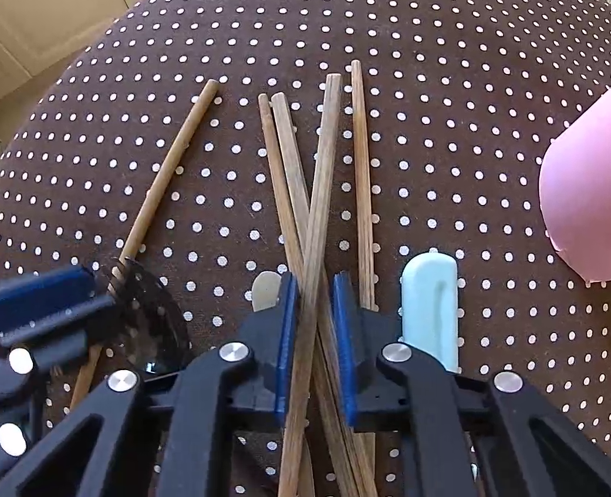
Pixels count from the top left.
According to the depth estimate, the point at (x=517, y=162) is 13.7 centimeters from the camera.
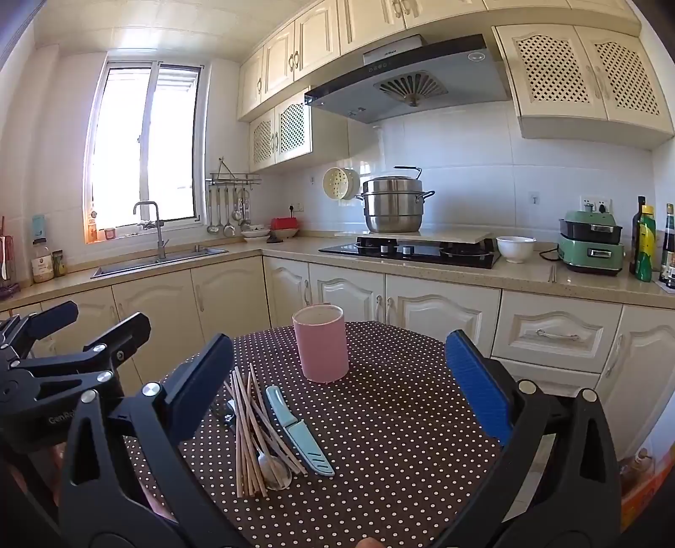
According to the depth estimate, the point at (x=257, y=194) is 194.6 centimeters from the camera.
